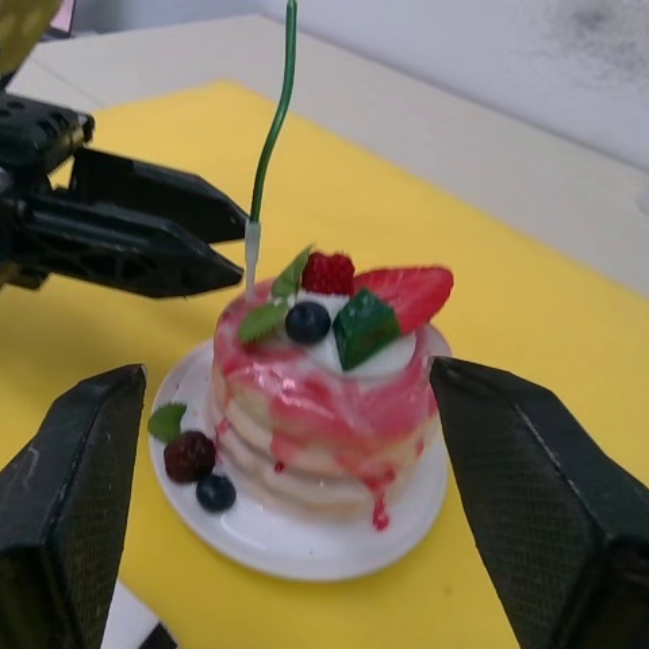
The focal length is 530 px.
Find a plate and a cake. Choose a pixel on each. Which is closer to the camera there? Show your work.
Plate: at (261, 537), depth ≈ 18.5 cm
Cake: at (323, 418), depth ≈ 16.3 cm
Compare the depths: 16.3 < 18.5
Closer to the camera: cake
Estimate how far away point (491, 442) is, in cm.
7.9
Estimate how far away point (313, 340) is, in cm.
16.7
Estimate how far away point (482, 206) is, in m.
0.43
